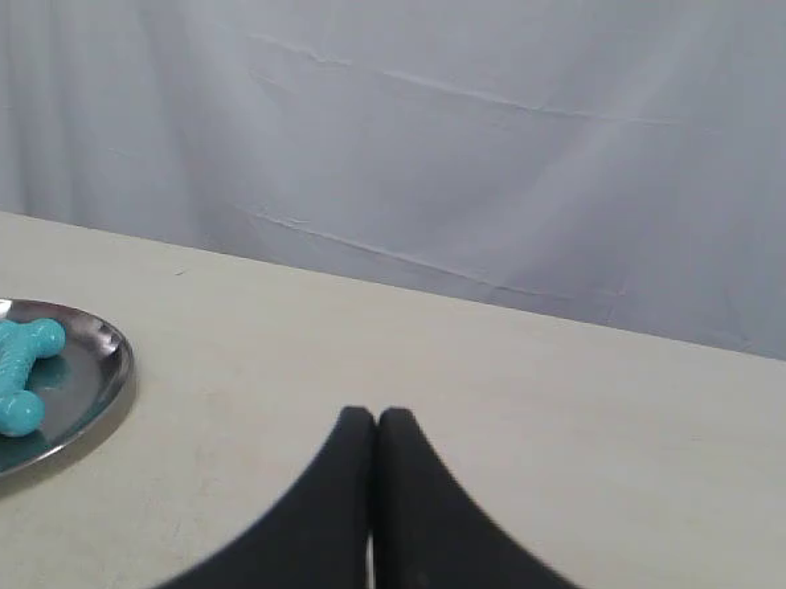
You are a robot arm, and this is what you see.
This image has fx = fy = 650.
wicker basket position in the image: Not visible.
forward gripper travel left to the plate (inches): 14
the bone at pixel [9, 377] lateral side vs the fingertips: left
